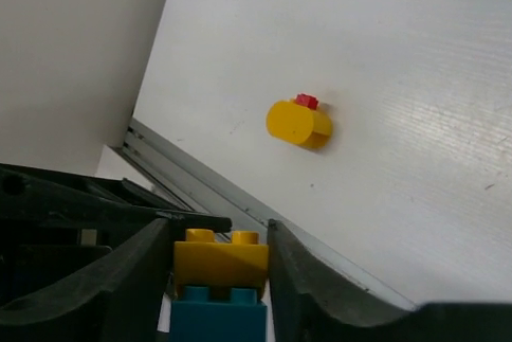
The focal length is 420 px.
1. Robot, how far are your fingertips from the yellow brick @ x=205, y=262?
16 millimetres
